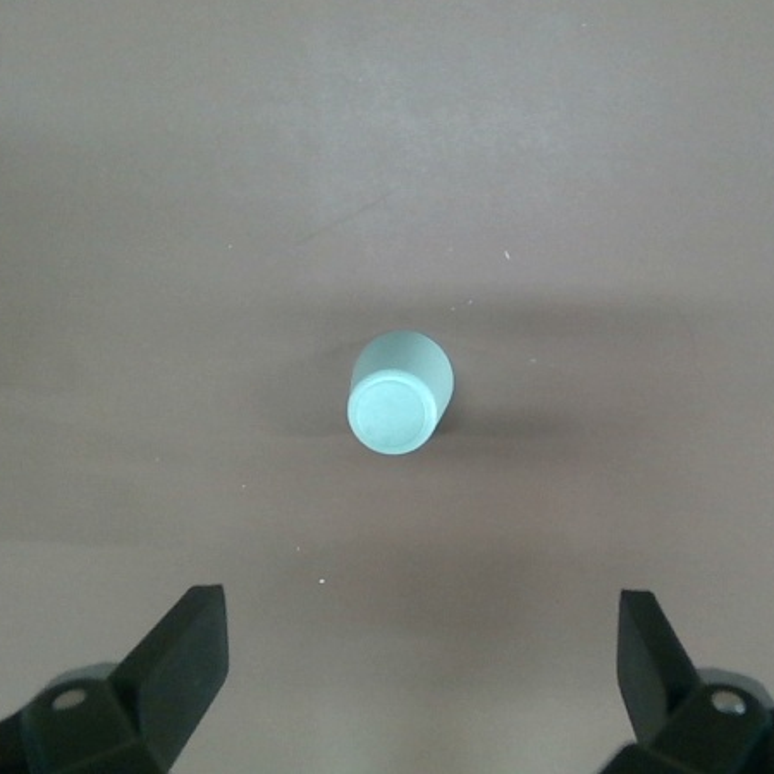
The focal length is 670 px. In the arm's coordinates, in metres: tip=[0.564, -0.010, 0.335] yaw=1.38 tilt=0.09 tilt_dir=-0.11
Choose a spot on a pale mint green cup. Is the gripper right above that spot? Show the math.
Pale mint green cup: at (403, 379)
Spot straight below the gripper: (451, 352)
Error right in the image ≈ -0.028 m
Error up in the image ≈ 0.000 m
Image right, in the arm's axes = (cos(yaw), sin(yaw)) = (cos(1.38), sin(1.38)) = (0.190, 0.982)
Image up, in the arm's axes = (-sin(yaw), cos(yaw)) = (-0.982, 0.190)
Move = error right × image right + error up × image up = -0.028 × (0.190, 0.982) + 0.000 × (-0.982, 0.190) = (-0.005, -0.027) m
New position = tip + move = (0.564, -0.010) + (-0.005, -0.027) = (0.559, -0.037) m
Length of the move = √((-0.005)² + (-0.027)²) = 0.027 m
Lined up (within 0.02 m)? 0.027 ≥ 0.02, so no
